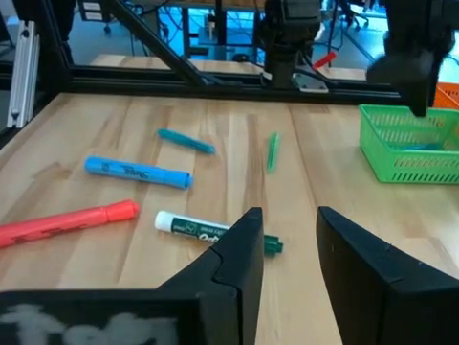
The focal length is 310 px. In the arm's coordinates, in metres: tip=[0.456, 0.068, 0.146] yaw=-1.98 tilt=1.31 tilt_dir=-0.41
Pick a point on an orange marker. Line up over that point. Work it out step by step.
Orange marker: at (11, 234)
Spot straight below the gripper: below the image
Gap right in the image ≈ -0.221 m
Gap up in the image ≈ 0.100 m
Image right, in the arm's axes = (cos(yaw), sin(yaw)) = (cos(-1.98), sin(-1.98)) = (-0.398, -0.917)
Image up, in the arm's axes = (-sin(yaw), cos(yaw)) = (0.917, -0.398)
Move = gap right × image right + gap up × image up = -0.221 × (-0.398, -0.917) + 0.100 × (0.917, -0.398) = (0.180, 0.163) m
Target = tip + move = (0.456, 0.068) + (0.180, 0.163) = (0.636, 0.231) m
Distance to move = √(0.180² + 0.163²) = 0.243 m
Already lined up (within 0.02 m)? 0.243 ≥ 0.02, so no
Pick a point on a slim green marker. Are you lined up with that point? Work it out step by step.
Slim green marker: at (173, 223)
Spot straight below the gripper: below the image
Gap right in the image ≈ -0.091 m
Gap up in the image ≈ 0.125 m
Image right, in the arm's axes = (cos(yaw), sin(yaw)) = (cos(-1.98), sin(-1.98)) = (-0.398, -0.917)
Image up, in the arm's axes = (-sin(yaw), cos(yaw)) = (0.917, -0.398)
Move = gap right × image right + gap up × image up = -0.091 × (-0.398, -0.917) + 0.125 × (0.917, -0.398) = (0.151, 0.034) m
Target = tip + move = (0.456, 0.068) + (0.151, 0.034) = (0.607, 0.102) m
Distance to move = √(0.151² + 0.034²) = 0.155 m
Lined up (within 0.02 m)? 0.155 ≥ 0.02, so no
